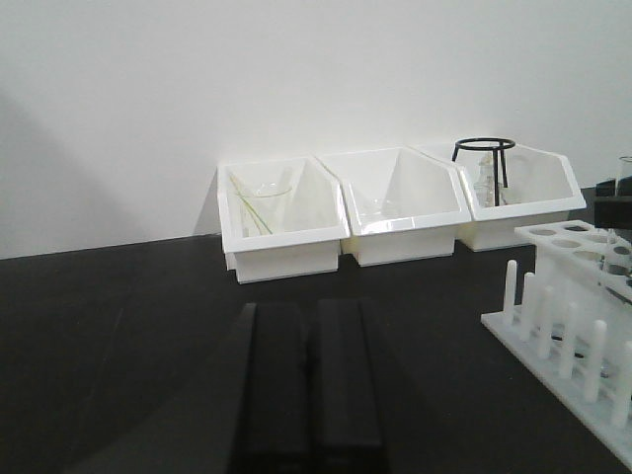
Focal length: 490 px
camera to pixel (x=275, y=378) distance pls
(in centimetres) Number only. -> 8.7
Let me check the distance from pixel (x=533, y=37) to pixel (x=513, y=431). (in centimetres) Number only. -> 67.7
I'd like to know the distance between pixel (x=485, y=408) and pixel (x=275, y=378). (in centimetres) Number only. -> 34.9
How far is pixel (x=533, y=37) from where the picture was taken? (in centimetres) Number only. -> 80.7
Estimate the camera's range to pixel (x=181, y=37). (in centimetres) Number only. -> 71.3
